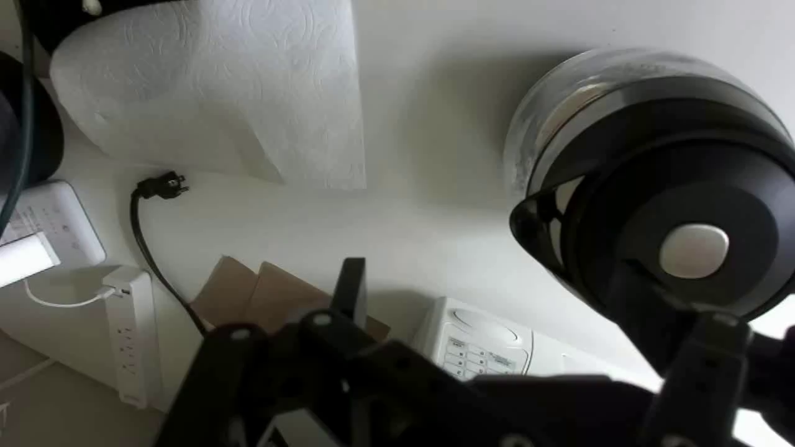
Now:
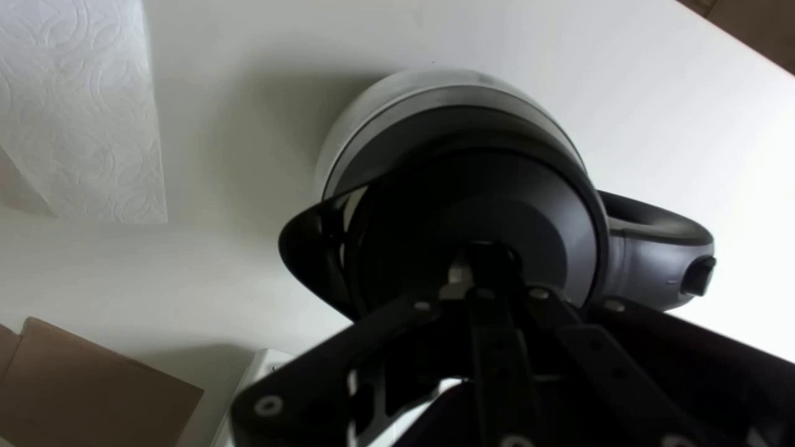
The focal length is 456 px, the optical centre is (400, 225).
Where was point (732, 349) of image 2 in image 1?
on the gripper
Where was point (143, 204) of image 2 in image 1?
[349, 173]
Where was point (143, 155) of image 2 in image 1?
[350, 133]
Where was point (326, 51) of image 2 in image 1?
[509, 31]
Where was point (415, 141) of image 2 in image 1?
[635, 129]
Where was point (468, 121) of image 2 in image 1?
[687, 110]
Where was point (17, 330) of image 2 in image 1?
[256, 271]
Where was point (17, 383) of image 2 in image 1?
[255, 310]
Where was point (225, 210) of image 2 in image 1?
[413, 178]
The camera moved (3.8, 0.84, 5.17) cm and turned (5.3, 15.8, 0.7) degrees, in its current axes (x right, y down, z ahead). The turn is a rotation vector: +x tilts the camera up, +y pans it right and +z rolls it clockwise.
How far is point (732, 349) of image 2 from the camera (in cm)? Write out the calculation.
In image 1: it moves with the camera, so can't triangulate
Depth by eye: about 10.3 cm
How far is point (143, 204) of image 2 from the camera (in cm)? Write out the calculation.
In image 1: (349, 173)
Lens distortion: small
With the camera's turn undone = (349, 173) rotated by (-5.3, -15.8, -0.7) degrees = (214, 215)
Disparity in x = 214 - 143 = 71 px
Pixels from centre = 214 - 400 = -186 px
Depth = (focal length * move right - pixels from centre * move ahead) / disparity = (456 * 3.8 - (-186) * 5.17) / 71 = (1732.8 - (-961.62)) / 71 = 2694.42 / 71 = 37.9 cm
